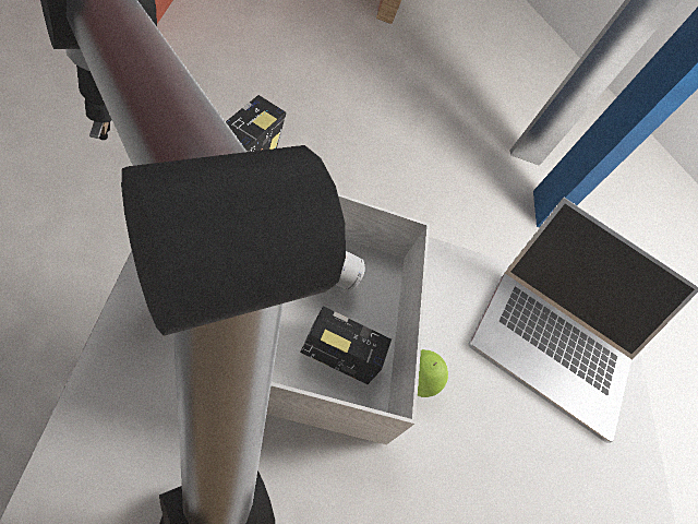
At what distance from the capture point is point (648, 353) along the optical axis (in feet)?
6.910

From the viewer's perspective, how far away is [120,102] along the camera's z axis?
39.8 cm

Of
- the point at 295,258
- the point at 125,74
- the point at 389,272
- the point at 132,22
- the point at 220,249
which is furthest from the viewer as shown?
the point at 389,272

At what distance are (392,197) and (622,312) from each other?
1158 millimetres

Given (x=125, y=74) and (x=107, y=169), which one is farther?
(x=107, y=169)

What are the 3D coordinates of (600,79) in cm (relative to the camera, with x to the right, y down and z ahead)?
(103.0, -74.8, 216.4)

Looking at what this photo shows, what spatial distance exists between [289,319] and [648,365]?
1.724 m

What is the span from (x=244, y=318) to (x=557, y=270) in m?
0.957

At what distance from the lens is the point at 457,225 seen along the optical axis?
217.1cm

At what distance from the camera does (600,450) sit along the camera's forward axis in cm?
101.0

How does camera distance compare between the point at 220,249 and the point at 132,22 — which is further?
the point at 132,22

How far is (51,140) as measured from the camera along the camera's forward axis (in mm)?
1795

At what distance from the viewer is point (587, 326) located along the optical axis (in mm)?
1154

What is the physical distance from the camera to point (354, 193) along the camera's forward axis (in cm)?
209.2

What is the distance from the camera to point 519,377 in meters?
1.031

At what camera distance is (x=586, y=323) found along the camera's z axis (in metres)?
1.153

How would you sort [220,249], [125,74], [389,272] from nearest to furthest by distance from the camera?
1. [220,249]
2. [125,74]
3. [389,272]

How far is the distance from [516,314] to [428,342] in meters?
0.223

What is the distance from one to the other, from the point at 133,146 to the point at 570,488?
3.064 ft

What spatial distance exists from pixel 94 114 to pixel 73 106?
1412 mm

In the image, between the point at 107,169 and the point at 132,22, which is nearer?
the point at 132,22

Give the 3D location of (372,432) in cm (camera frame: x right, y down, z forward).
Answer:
(3.8, 27.5, 85.1)

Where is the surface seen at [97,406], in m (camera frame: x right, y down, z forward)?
(-0.373, 0.215, 0.784)
